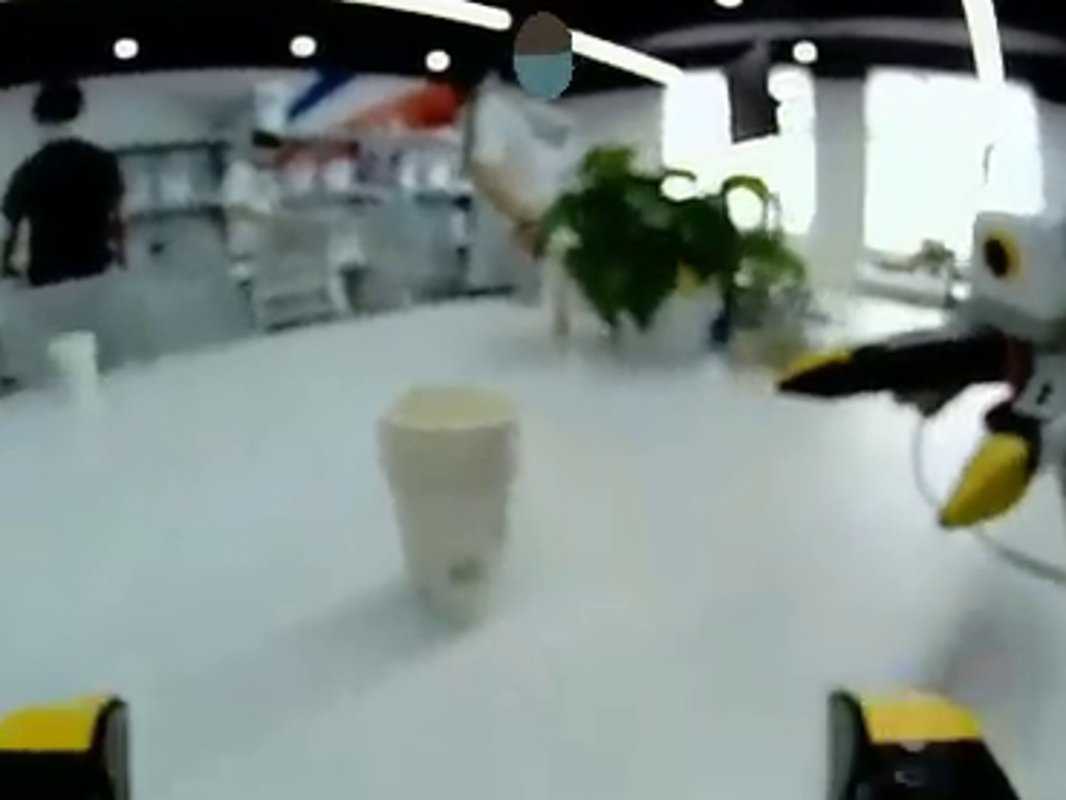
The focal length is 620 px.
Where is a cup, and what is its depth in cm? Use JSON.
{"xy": [446, 437], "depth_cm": 27.2}
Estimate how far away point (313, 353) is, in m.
0.950
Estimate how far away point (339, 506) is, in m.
0.453
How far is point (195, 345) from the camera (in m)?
1.032
